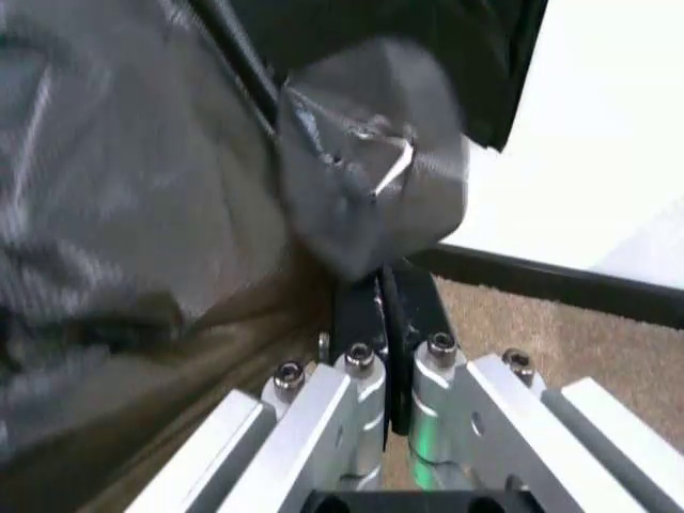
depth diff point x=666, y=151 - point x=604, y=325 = -13.0 centimetres
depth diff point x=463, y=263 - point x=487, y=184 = 8.3 centimetres
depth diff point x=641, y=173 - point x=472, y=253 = -12.8 centimetres
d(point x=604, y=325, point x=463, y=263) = 20.5 centimetres
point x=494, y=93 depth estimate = 31.9 centimetres
